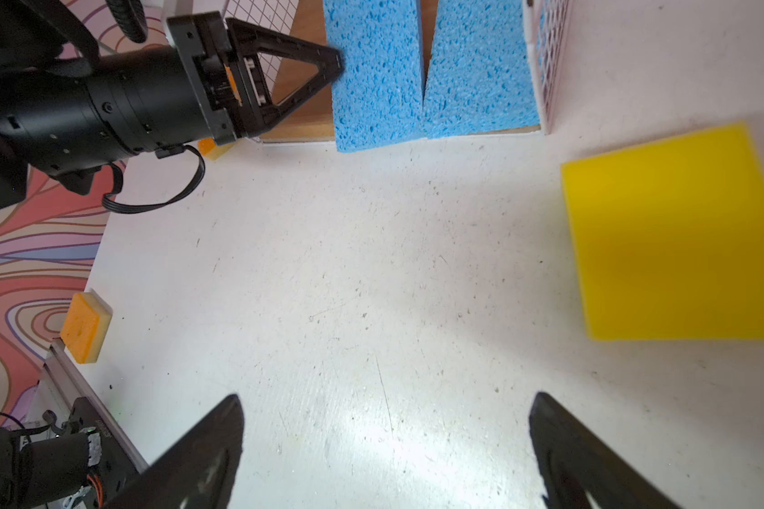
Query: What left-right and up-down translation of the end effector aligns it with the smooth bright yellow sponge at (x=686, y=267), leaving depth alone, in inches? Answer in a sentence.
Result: Move the gripper 5.1 in right and 0.8 in up.
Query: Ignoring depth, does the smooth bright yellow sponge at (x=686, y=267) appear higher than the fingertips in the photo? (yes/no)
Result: Yes.
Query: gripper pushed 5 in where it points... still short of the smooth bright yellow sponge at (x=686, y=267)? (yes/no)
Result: No.
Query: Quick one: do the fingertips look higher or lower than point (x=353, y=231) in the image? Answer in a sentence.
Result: In the image, the fingertips appear lower than point (x=353, y=231).
